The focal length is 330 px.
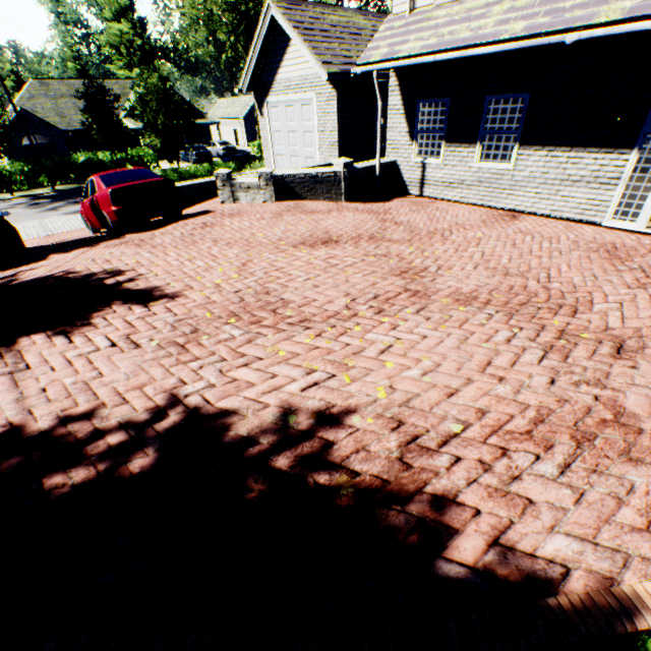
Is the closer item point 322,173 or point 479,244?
point 479,244

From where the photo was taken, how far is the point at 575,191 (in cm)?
754

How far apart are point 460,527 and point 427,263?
4568 millimetres

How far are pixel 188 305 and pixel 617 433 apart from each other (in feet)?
16.7

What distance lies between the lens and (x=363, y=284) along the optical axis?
206 inches

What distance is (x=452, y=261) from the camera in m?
6.02

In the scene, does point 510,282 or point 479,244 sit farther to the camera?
point 479,244

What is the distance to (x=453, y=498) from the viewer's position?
2365 mm

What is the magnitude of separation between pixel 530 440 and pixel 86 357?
187 inches

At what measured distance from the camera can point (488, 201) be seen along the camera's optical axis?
29.6 feet

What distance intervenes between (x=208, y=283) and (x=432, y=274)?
3.78 m

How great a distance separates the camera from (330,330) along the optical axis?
414 cm

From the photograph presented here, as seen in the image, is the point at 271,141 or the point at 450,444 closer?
the point at 450,444

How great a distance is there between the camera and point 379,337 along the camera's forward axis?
4.02 m

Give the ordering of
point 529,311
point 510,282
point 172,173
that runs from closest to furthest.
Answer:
point 529,311, point 510,282, point 172,173

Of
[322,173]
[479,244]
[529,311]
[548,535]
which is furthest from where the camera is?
[322,173]

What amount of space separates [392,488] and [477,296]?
3474 mm

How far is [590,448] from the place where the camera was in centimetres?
270

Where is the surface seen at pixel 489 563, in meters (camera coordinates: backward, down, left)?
(-2.03, 1.48, -1.03)

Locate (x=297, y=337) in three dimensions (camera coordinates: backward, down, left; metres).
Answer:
(-4.03, 0.14, 0.35)

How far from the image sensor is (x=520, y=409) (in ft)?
10.0

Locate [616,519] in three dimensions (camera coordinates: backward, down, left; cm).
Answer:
(-224, 133, -201)

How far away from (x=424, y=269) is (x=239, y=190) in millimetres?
6698
